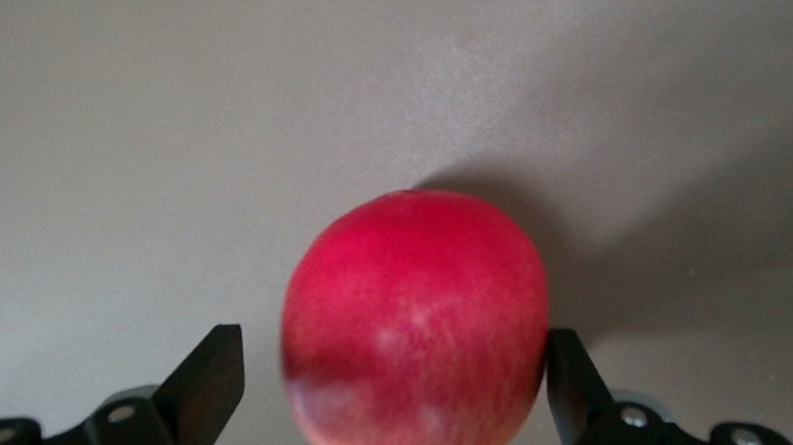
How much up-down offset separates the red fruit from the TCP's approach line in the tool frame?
Up by 19 millimeters
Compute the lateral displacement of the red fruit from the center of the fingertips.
Right by 6 millimeters
